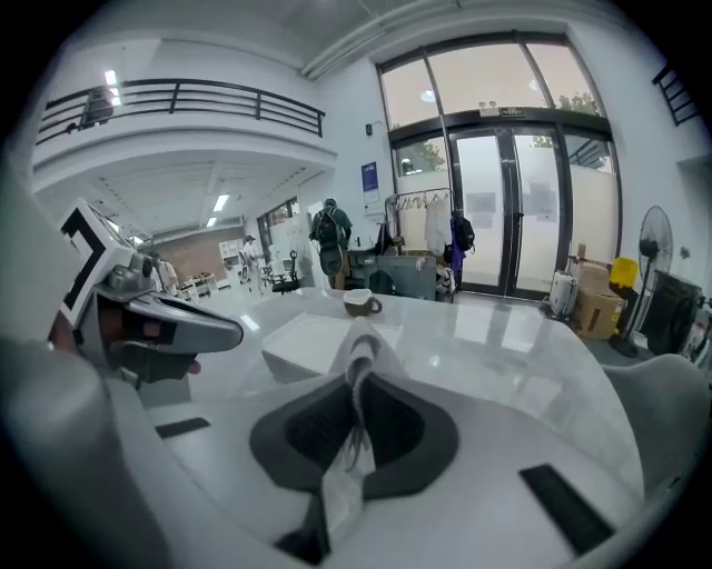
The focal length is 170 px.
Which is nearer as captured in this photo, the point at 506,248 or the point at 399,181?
the point at 506,248

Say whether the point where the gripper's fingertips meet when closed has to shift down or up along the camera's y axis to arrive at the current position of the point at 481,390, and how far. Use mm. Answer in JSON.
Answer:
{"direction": "down", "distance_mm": 124}

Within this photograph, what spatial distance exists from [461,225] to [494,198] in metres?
0.712

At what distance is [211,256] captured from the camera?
486.2 centimetres

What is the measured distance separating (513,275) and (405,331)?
2614 millimetres

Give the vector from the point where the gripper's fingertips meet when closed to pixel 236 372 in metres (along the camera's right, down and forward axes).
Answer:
(-0.283, 0.146, 0.215)

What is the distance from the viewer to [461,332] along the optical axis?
392 mm

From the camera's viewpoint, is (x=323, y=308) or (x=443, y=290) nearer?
(x=323, y=308)

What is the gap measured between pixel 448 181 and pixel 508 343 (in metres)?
2.660

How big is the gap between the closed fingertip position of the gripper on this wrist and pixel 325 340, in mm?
217

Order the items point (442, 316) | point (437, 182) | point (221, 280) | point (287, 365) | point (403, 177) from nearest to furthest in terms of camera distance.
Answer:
1. point (287, 365)
2. point (442, 316)
3. point (437, 182)
4. point (403, 177)
5. point (221, 280)

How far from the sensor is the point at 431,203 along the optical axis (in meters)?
2.129

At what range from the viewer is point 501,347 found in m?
0.312

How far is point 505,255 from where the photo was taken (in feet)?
6.344

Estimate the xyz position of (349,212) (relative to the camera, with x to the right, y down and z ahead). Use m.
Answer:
(-0.170, -1.399, 2.925)

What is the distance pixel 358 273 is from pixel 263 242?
439.9 centimetres

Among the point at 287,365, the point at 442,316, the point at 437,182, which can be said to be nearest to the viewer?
the point at 287,365

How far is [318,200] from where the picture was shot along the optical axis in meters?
3.296

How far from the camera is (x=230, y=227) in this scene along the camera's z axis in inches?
202.98

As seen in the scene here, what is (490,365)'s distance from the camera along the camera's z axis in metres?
0.276

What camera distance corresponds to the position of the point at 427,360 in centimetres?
32.2

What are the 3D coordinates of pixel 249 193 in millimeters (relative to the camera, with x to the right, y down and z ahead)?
(-2957, -2576, 3725)

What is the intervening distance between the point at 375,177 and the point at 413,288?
6.179 feet

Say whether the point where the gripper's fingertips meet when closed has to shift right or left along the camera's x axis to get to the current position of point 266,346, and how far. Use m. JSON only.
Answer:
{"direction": "left", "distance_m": 0.176}

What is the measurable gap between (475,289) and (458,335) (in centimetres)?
253.8

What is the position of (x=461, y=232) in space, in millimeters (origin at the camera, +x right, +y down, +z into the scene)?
(1327, -733, 1938)

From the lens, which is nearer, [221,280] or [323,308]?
[323,308]
